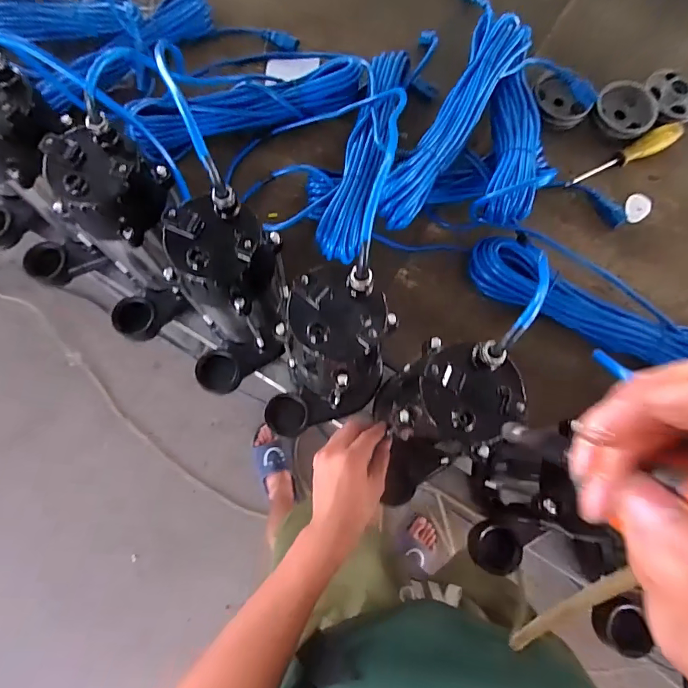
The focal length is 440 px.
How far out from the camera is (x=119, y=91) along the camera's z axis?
29.26 inches

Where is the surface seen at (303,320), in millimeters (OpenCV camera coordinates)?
(-35, -20, 375)

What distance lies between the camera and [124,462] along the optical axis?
137.5 cm

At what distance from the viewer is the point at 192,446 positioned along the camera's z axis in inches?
55.71

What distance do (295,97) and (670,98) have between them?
56.9 centimetres

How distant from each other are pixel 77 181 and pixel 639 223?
72.7 cm

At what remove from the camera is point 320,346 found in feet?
1.22

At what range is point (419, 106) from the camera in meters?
0.69

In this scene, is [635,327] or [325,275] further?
[635,327]

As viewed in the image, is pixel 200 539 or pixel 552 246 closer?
pixel 552 246

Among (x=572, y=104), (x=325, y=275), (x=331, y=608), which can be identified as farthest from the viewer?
(x=572, y=104)

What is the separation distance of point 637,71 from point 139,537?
161.6 cm

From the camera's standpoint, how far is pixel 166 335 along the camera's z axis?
4.333ft

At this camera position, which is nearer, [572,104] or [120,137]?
[120,137]

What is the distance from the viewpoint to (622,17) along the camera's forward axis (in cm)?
72.1

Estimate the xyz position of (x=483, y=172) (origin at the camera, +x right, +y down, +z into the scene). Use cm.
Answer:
(19.5, -24.0, 62.4)

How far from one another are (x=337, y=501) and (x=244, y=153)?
20.18 inches

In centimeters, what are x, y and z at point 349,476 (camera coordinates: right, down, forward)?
(0.6, 13.6, 45.4)

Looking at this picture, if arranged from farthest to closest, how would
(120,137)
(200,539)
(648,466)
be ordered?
(200,539) > (120,137) > (648,466)

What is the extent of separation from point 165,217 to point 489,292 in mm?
445

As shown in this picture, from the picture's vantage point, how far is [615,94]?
27.60 inches

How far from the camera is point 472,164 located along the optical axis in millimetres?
625

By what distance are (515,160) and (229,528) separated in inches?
51.90
